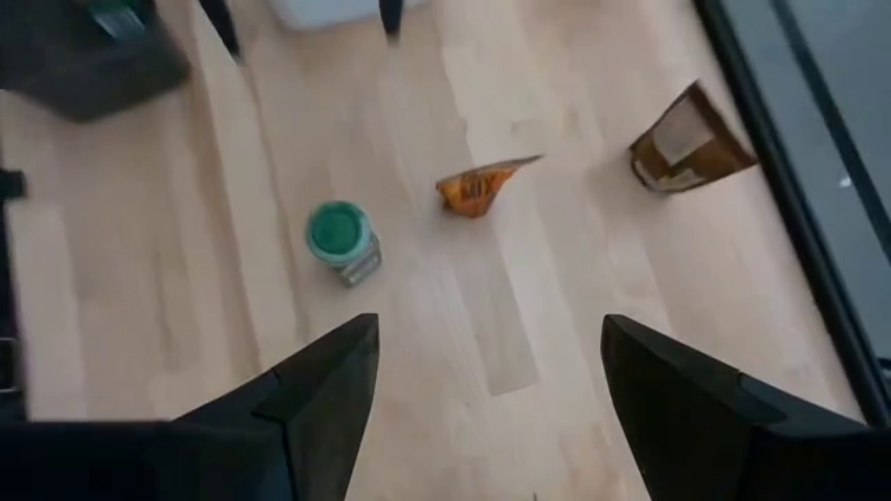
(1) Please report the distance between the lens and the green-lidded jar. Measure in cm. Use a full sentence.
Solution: From the viewpoint of this photo, the green-lidded jar is 31.6 cm away.
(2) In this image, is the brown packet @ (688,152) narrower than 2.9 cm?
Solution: No.
